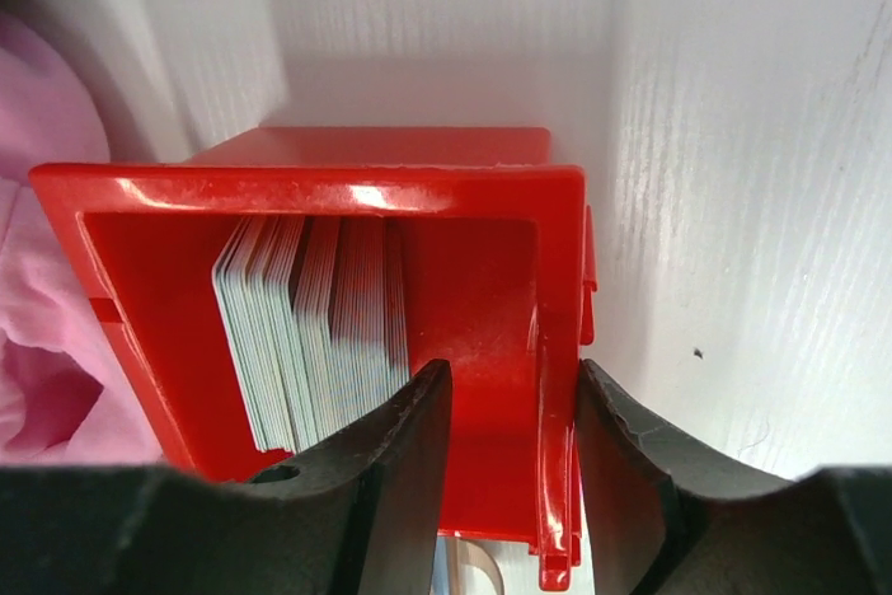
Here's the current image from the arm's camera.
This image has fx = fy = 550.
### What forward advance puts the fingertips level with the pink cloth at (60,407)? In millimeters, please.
The pink cloth at (60,407): 17 millimeters.

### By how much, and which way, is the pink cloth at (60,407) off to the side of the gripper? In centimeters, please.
Around 16.8 centimeters left.

